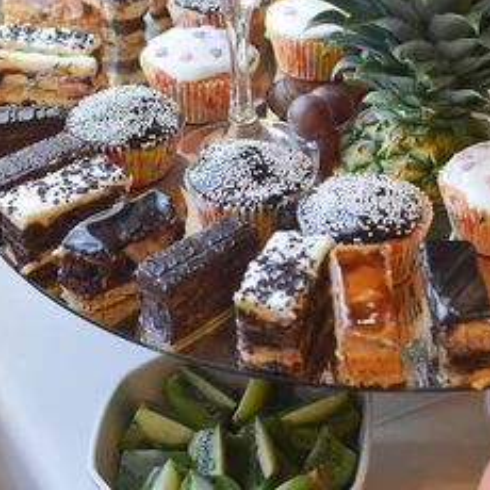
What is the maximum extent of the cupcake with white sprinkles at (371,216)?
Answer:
2.4 in
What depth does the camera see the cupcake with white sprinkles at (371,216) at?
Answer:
37.5 in
